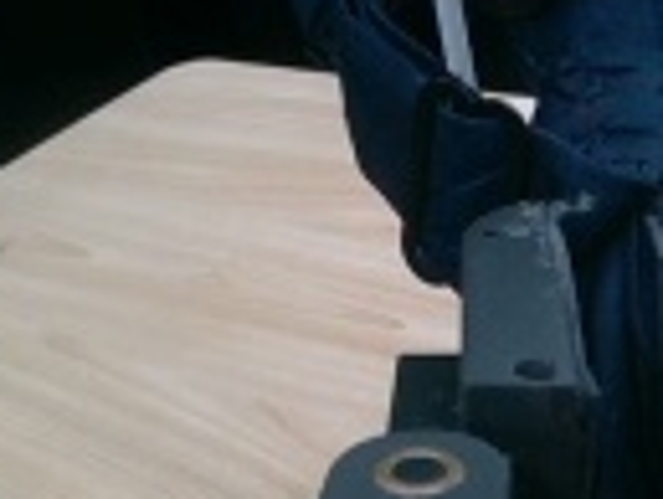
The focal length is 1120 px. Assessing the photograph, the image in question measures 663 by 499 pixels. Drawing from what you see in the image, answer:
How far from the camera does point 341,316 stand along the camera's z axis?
451 mm

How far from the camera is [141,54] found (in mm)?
1492

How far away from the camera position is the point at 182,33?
1.53m

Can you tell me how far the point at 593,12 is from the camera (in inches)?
4.97

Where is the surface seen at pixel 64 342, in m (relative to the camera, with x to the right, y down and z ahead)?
(-0.107, 0.038, 0.486)

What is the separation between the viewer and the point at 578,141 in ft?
0.38

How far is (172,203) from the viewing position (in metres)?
0.57

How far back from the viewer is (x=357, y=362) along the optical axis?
42.2 cm

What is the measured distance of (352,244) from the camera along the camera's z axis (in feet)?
1.63

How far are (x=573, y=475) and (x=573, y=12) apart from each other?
6.8cm

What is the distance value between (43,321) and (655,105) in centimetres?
42.1

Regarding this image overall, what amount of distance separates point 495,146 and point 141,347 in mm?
361

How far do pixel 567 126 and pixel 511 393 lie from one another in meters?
0.05

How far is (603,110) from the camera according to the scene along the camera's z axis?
11.7 centimetres

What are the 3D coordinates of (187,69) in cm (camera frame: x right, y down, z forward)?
(-8.5, -11.2, 71.7)

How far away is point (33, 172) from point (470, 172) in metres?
0.54

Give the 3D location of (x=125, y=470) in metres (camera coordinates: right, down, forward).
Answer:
(-0.069, 0.077, 0.406)
